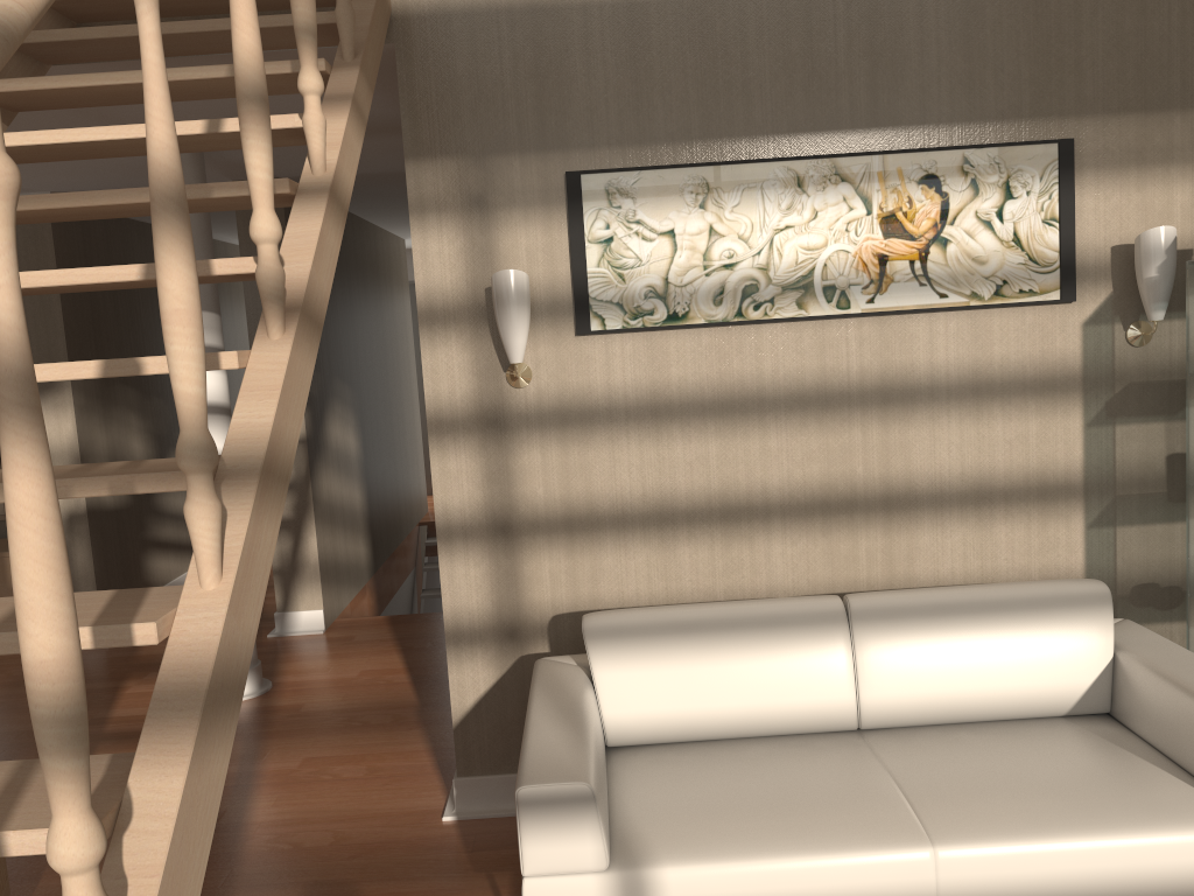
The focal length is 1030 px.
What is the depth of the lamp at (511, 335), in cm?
309.3
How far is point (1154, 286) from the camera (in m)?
3.046
